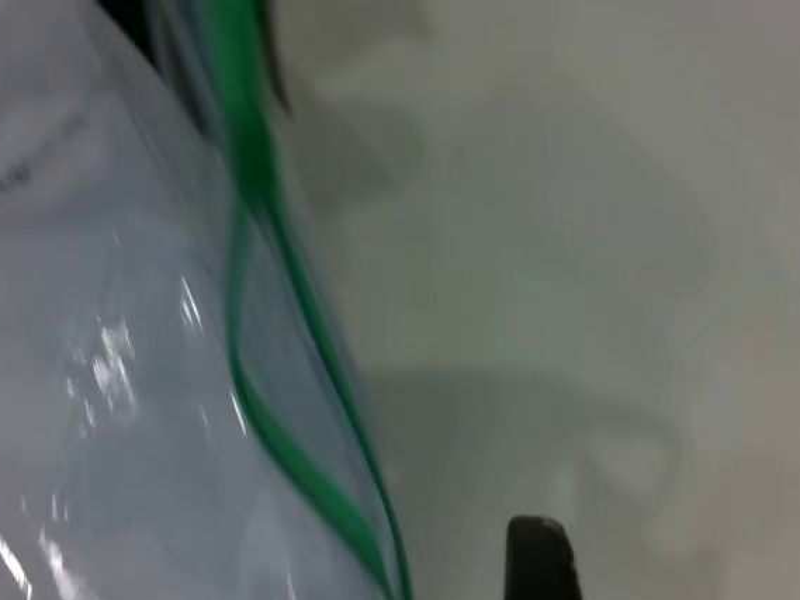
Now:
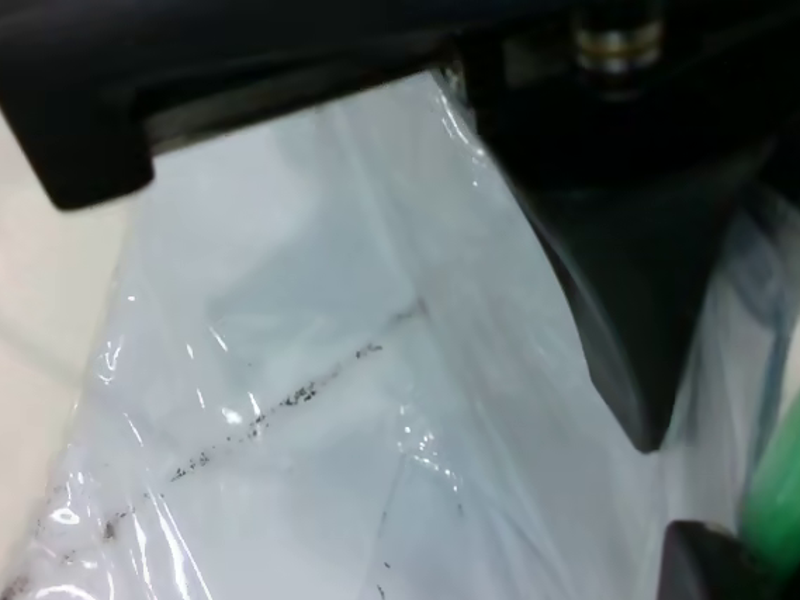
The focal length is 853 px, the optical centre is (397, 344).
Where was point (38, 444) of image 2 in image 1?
out of view
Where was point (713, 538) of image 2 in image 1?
on the gripper
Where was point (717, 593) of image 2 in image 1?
on the gripper
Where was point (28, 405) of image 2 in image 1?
out of view
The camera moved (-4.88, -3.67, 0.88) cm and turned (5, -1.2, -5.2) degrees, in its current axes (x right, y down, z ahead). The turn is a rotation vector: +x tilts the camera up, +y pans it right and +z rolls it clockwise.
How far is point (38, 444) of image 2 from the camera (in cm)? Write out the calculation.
Same point in image 1: out of view, so can't triangulate
Depth ≈ 28.1 cm
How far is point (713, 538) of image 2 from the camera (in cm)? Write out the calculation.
Same point in image 1: it moves with the camera, so can't triangulate
Depth ≈ 11.5 cm
